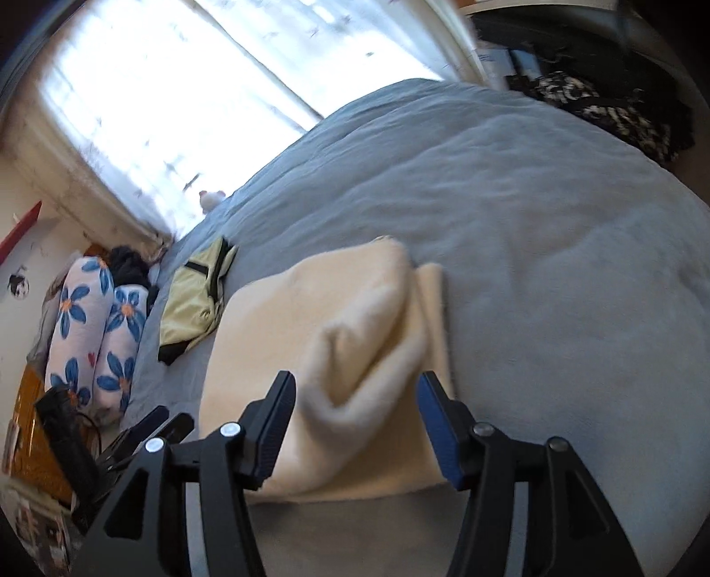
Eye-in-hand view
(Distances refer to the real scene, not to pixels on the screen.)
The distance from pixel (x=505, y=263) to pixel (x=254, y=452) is 264 millimetres.
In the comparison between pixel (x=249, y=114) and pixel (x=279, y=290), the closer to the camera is pixel (x=279, y=290).
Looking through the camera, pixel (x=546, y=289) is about 204 millimetres away.
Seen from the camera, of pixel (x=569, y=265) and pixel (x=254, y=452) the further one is pixel (x=569, y=265).
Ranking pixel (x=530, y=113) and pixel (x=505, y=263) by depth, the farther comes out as pixel (x=530, y=113).
